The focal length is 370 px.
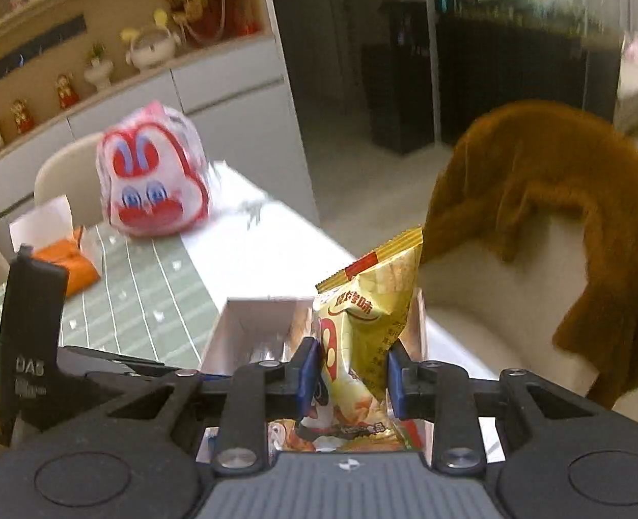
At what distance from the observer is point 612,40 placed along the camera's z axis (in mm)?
1176

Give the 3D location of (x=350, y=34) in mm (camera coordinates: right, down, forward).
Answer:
(213, -1744, 2585)

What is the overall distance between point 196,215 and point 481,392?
0.58 metres

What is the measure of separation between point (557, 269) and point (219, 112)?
128.6 centimetres

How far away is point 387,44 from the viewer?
2017 millimetres

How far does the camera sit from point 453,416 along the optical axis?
6.9 centimetres

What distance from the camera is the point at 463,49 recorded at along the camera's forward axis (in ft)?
5.83

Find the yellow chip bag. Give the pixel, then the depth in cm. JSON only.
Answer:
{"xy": [370, 320], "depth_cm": 11.8}

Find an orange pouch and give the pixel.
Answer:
[70, 264]

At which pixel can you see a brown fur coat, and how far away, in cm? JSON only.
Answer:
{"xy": [574, 198], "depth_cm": 44.0}

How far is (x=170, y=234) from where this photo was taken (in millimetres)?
626

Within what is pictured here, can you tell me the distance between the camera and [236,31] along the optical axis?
53.98 inches

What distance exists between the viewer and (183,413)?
0.07 m

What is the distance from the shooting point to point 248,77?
53.06 inches

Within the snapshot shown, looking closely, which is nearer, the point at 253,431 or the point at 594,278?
the point at 253,431

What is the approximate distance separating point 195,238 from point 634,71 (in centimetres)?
374.4

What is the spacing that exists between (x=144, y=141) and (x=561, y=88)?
1.72 metres

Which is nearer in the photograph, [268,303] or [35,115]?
[268,303]

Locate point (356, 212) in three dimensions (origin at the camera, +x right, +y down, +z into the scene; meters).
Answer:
(0.191, -0.241, 1.959)

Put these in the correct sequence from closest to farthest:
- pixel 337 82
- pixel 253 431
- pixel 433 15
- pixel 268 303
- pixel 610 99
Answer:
pixel 253 431 < pixel 268 303 < pixel 610 99 < pixel 433 15 < pixel 337 82

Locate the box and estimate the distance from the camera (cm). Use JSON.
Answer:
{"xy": [243, 326], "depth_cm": 39.2}
